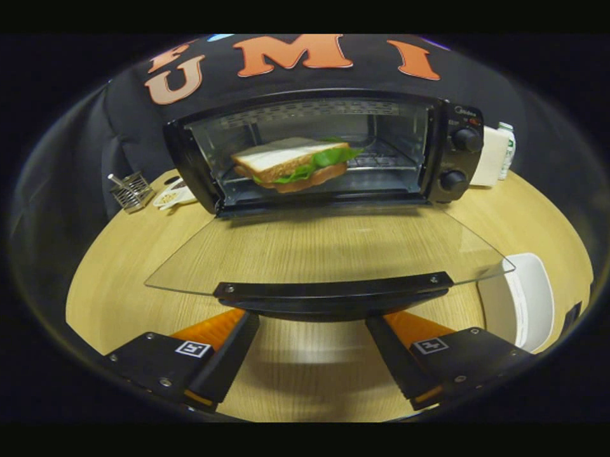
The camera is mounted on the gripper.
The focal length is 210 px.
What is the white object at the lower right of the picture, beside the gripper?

It is a white bin or open container.

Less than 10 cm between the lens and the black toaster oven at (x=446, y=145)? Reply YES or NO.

NO

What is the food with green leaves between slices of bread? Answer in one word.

Sandwich

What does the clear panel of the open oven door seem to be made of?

Clear glass

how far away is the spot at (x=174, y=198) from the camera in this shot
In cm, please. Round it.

39 cm

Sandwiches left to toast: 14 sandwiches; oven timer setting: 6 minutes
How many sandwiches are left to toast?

There are 14 sandwiches left to toast.

